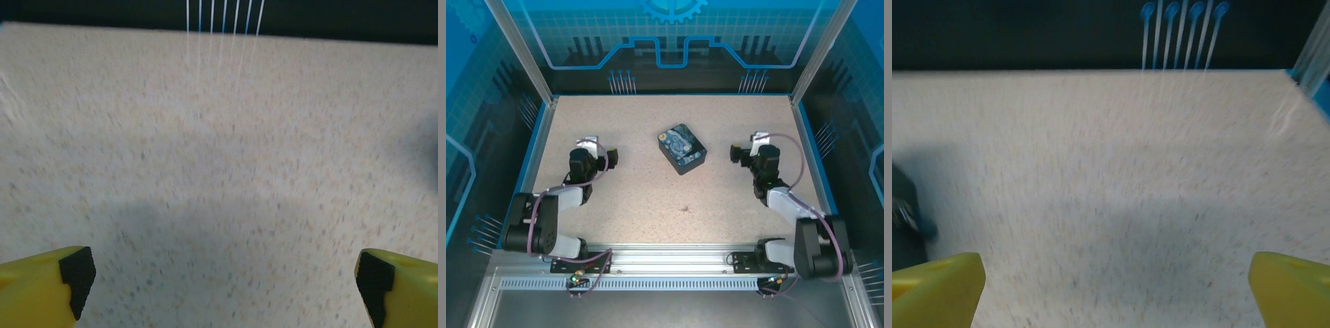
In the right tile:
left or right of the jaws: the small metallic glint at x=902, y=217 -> I'd say left.
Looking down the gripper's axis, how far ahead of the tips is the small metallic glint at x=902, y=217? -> About 12.5 cm, forward only.
